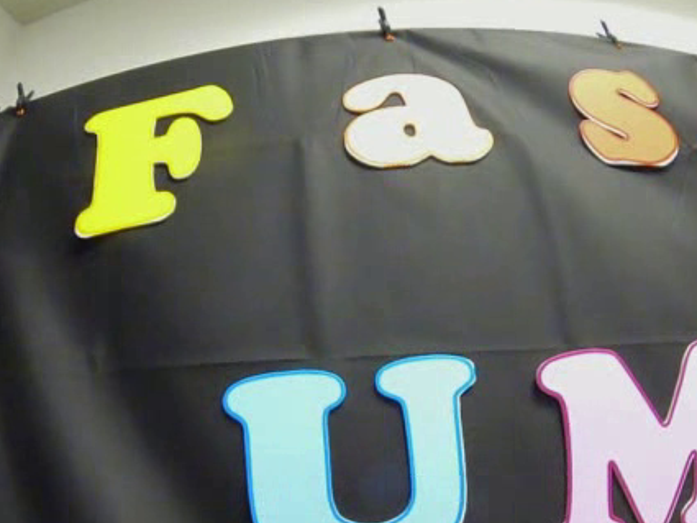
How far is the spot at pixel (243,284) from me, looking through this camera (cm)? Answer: Approx. 76.0 cm
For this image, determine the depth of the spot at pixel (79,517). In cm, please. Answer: Approx. 56.8 cm
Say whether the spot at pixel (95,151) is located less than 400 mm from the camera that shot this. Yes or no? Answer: No
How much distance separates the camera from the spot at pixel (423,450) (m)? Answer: Approx. 0.602 m
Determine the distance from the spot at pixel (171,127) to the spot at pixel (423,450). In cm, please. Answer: Approx. 78.6 cm
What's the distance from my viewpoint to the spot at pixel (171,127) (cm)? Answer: Approx. 95.1 cm
